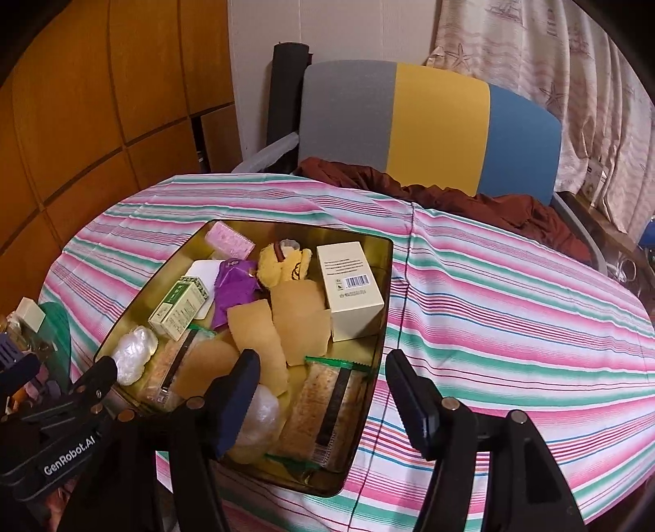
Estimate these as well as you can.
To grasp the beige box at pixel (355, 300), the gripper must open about 0.05 meters.
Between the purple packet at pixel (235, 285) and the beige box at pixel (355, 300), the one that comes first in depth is the beige box.
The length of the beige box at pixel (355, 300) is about 0.11 meters.
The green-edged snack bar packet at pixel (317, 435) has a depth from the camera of 0.17 meters.
